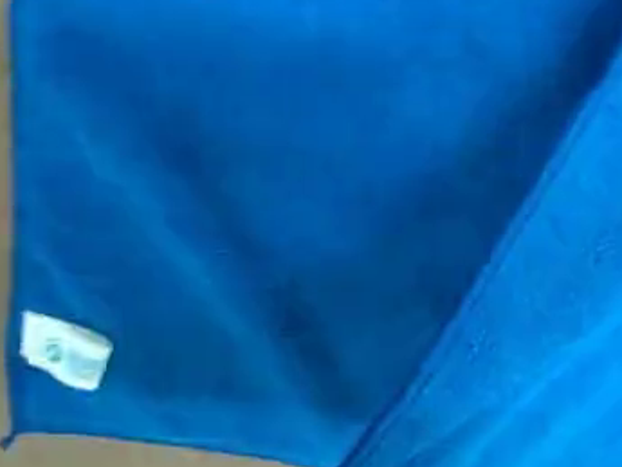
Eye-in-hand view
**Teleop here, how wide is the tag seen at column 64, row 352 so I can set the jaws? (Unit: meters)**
0.033

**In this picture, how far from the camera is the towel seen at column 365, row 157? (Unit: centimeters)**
24.1

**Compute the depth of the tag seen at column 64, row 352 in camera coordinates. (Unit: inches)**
10.4

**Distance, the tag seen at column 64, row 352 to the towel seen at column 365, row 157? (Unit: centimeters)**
13.4

